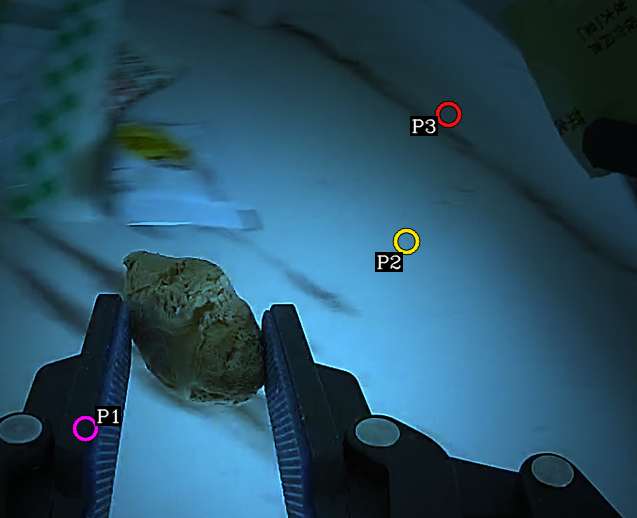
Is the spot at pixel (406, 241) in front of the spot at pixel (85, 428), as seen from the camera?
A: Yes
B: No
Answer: B
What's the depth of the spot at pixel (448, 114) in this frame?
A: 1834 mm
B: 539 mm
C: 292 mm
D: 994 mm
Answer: C
